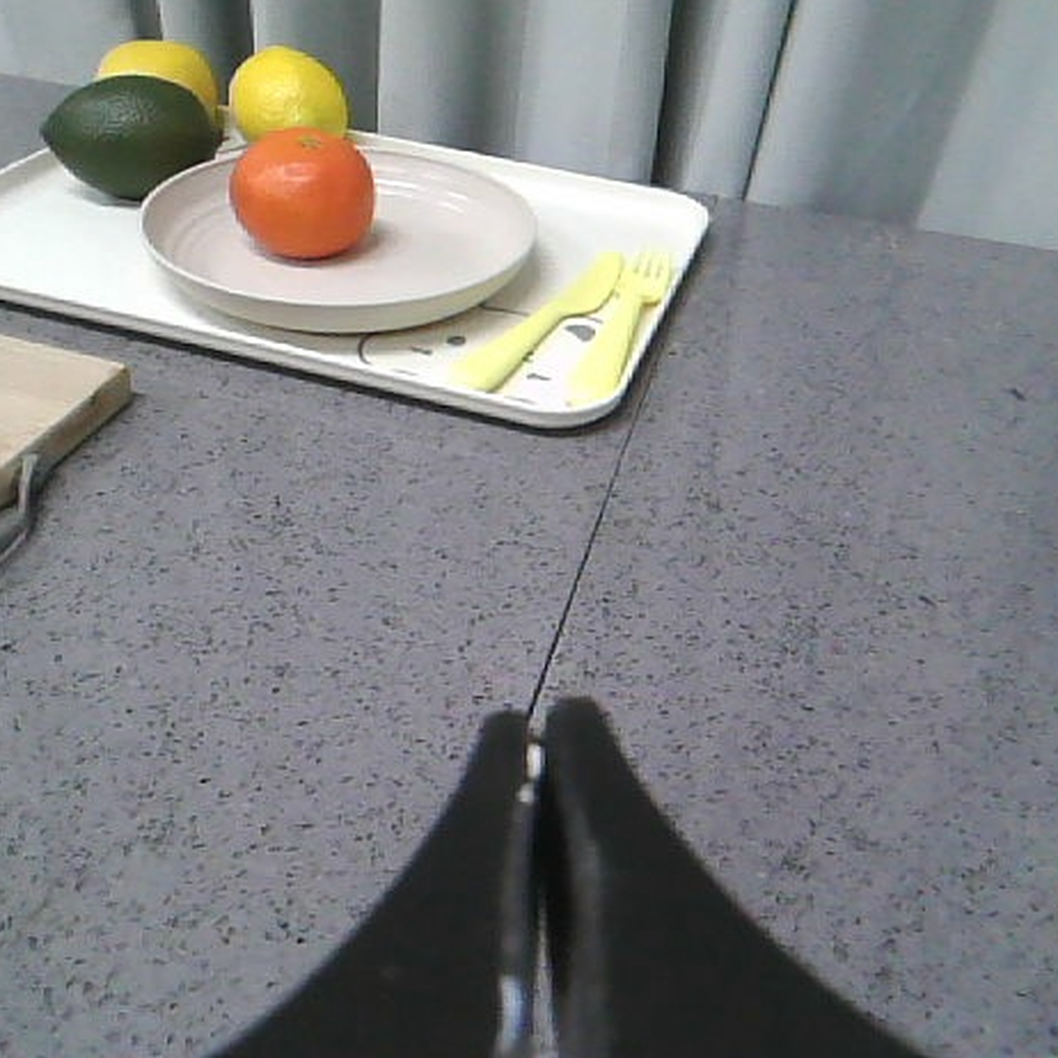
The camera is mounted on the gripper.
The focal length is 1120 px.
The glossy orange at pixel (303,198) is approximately 71mm in width.
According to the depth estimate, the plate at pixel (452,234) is 631mm from the camera.
